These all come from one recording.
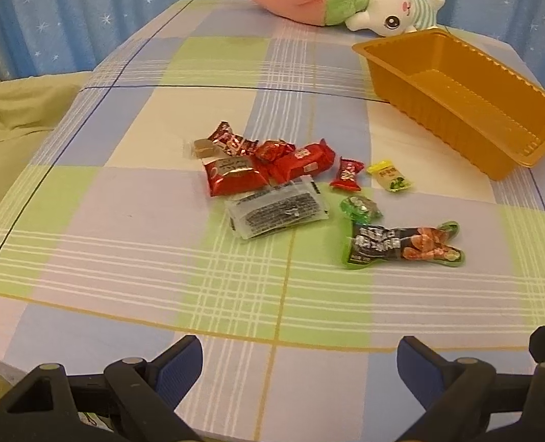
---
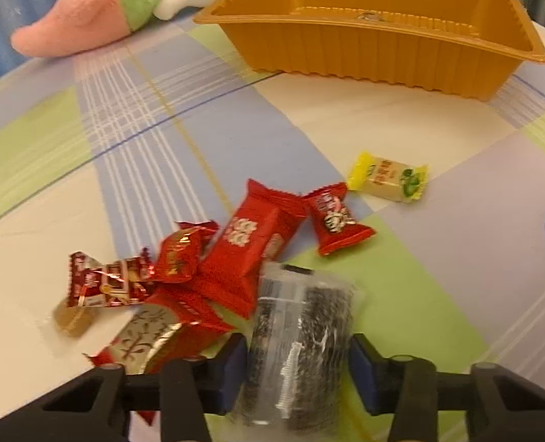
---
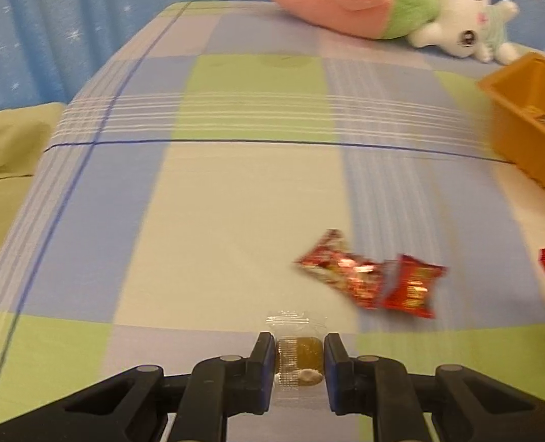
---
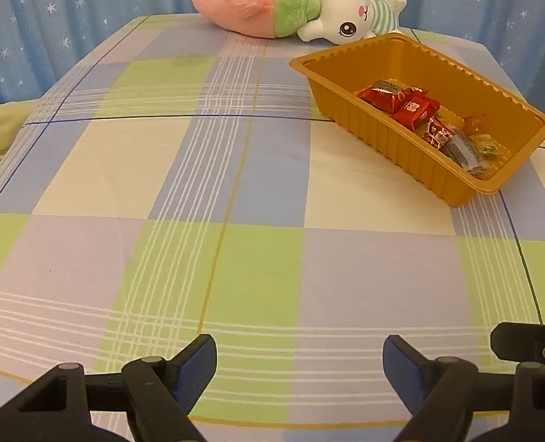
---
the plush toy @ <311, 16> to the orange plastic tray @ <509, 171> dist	17 inches
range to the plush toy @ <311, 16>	23 inches
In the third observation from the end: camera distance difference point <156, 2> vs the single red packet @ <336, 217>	9 inches
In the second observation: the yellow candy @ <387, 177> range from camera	8 inches
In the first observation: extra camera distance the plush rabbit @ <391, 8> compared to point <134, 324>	12 inches
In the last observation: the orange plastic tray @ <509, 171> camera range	12 inches
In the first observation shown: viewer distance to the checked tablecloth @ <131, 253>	13 inches
